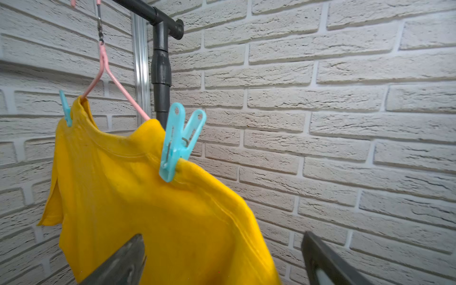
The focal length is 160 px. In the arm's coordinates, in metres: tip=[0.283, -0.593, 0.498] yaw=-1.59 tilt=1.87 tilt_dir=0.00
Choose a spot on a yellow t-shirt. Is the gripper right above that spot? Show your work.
Yellow t-shirt: at (197, 206)
Going straight down, the gripper lands at: (223, 270)
Offset right in the image ≈ -0.019 m
Offset up in the image ≈ 0.021 m
Image right, in the arm's axes = (cos(yaw), sin(yaw)) = (cos(-1.59), sin(-1.59)) = (-0.019, -1.000)
Image up, in the arm's axes = (-sin(yaw), cos(yaw)) = (1.000, -0.019)
Move = offset right * image right + offset up * image up = -0.019 * (-0.019, -1.000) + 0.021 * (1.000, -0.019) = (0.021, 0.019) m
New position = tip + move = (0.283, -0.593) + (0.021, 0.019) = (0.304, -0.574) m
Distance to move = sqrt(0.021^2 + 0.019^2) = 0.028 m
Lined up (within 0.02 m)? 0.028 >= 0.02, so no
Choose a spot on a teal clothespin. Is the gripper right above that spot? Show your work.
Teal clothespin: at (181, 138)
Going straight down, the gripper lands at: (223, 270)
Offset right in the image ≈ -0.034 m
Offset up in the image ≈ 0.029 m
Image right, in the arm's axes = (cos(yaw), sin(yaw)) = (cos(-1.59), sin(-1.59)) = (-0.019, -1.000)
Image up, in the arm's axes = (-sin(yaw), cos(yaw)) = (1.000, -0.019)
Move = offset right * image right + offset up * image up = -0.034 * (-0.019, -1.000) + 0.029 * (1.000, -0.019) = (0.030, 0.033) m
New position = tip + move = (0.283, -0.593) + (0.030, 0.033) = (0.313, -0.560) m
Distance to move = sqrt(0.030^2 + 0.033^2) = 0.045 m
Lined up (within 0.02 m)? 0.045 >= 0.02, so no
